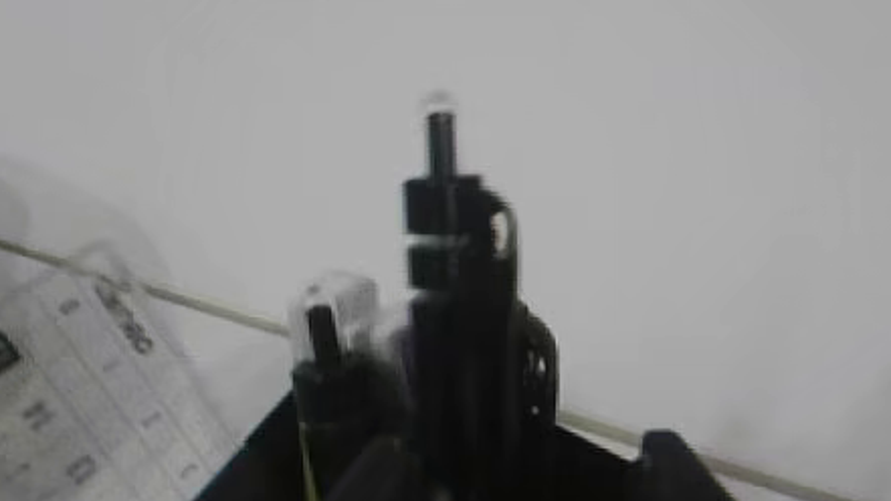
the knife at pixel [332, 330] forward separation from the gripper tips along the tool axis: 3.2 centimeters
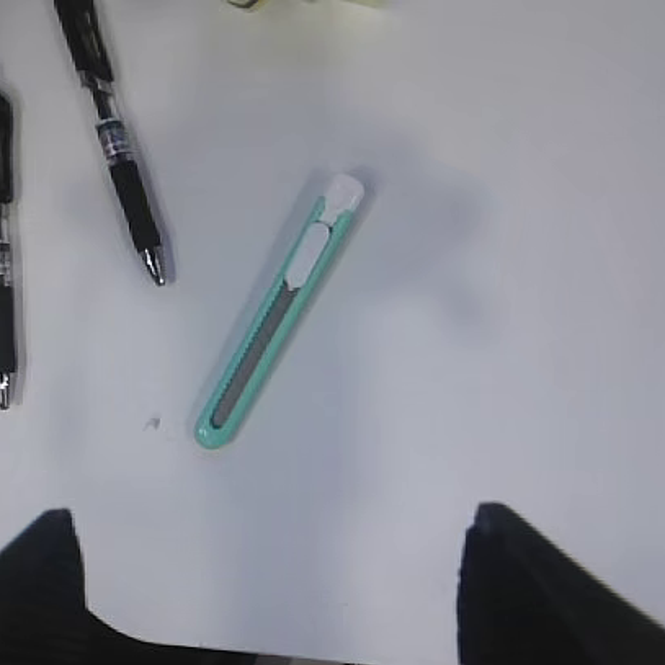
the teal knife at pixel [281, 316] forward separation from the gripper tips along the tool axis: 21.1 centimeters
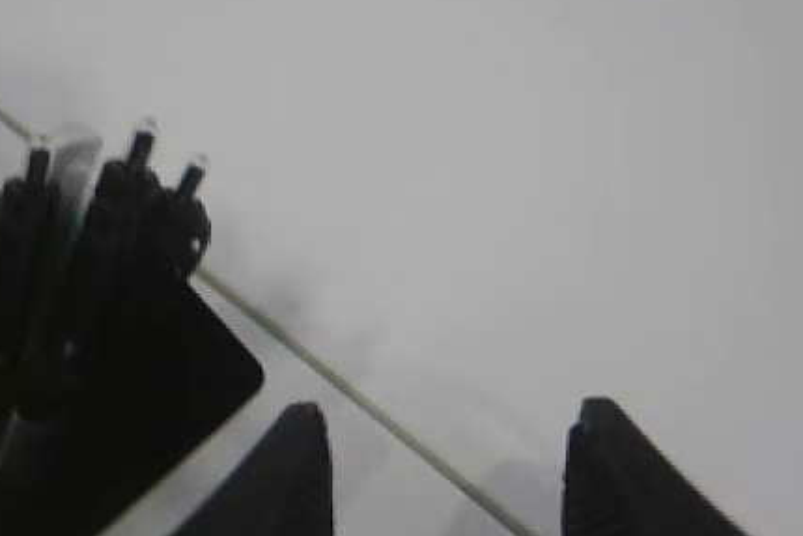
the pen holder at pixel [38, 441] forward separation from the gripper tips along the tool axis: 7.5 centimeters
